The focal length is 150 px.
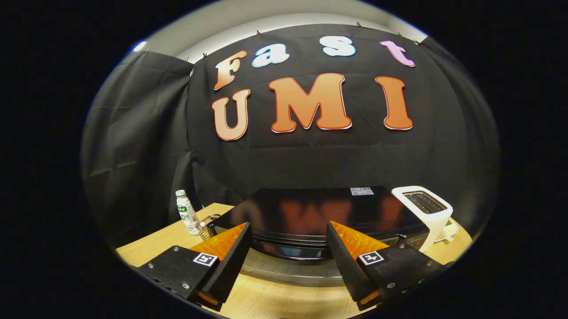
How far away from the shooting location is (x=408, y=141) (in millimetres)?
463

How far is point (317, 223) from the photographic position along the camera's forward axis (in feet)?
0.572

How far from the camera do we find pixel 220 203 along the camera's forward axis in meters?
0.800

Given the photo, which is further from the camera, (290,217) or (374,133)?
(374,133)

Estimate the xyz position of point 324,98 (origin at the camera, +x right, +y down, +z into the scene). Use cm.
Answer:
(14.9, -32.2, 53.3)

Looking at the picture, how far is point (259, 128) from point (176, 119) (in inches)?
25.03

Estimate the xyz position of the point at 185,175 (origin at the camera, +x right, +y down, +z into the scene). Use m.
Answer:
(-0.671, 0.076, 0.768)

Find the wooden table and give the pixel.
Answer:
(146,250)

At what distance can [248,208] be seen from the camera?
0.233 metres

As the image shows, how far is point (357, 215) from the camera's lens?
178 millimetres

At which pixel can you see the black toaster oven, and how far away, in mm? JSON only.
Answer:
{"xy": [319, 212], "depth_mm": 202}

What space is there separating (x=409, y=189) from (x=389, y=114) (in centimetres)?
38.0

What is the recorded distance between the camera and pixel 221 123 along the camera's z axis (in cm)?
70.8

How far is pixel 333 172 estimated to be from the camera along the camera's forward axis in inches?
22.96

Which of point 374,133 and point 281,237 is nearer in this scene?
point 281,237

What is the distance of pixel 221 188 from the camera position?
78.0cm

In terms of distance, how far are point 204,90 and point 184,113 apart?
0.764 feet

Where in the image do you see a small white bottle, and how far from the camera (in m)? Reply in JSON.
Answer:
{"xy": [186, 217], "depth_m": 0.342}

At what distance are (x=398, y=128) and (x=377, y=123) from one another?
4.04 inches

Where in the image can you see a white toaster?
[424, 210]

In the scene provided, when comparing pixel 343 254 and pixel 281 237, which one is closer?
pixel 343 254
